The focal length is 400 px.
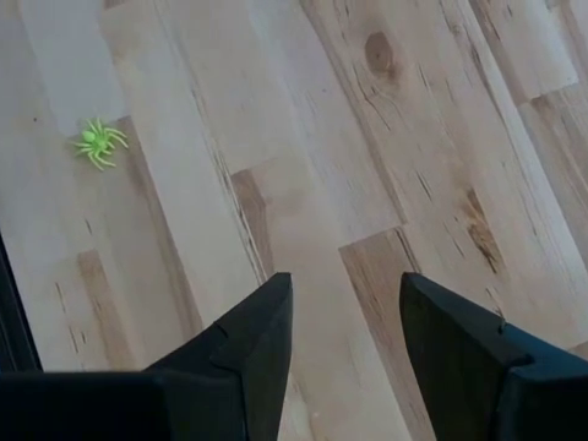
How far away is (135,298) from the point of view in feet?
0.774

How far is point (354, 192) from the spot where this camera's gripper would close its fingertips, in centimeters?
13.2

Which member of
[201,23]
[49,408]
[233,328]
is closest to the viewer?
[49,408]

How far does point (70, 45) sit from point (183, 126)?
8.9 centimetres

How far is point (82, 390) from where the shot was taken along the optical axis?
3.5 cm

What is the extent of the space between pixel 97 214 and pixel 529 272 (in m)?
0.258

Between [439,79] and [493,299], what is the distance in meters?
0.136

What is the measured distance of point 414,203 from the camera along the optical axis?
0.760ft

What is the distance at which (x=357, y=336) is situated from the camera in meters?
0.227

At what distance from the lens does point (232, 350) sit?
0.209 ft

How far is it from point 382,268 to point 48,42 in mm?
249

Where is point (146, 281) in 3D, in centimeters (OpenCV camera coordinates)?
(-8.6, 3.5, 23.7)

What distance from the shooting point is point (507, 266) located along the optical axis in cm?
22.5

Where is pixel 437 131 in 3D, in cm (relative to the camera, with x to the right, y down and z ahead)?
(8.7, -5.4, 23.4)

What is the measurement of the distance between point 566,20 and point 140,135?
273mm

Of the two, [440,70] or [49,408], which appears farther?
[440,70]

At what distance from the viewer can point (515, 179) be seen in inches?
9.03

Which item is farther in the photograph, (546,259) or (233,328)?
(546,259)

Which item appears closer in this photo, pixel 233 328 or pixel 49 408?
pixel 49 408

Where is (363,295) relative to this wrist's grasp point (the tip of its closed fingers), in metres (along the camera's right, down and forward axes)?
(0.024, 0.025, 0.120)

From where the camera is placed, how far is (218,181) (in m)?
0.239

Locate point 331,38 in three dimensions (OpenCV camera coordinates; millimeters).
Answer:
(23, -113, 243)

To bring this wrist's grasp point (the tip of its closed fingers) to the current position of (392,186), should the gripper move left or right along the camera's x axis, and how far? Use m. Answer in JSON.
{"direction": "right", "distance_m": 0.042}

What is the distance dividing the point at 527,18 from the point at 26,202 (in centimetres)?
32.7

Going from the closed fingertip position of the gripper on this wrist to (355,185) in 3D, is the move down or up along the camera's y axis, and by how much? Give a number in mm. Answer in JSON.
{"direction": "up", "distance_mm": 39}

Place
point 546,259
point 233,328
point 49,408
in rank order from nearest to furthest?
point 49,408
point 233,328
point 546,259

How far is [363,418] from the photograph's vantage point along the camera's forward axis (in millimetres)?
223
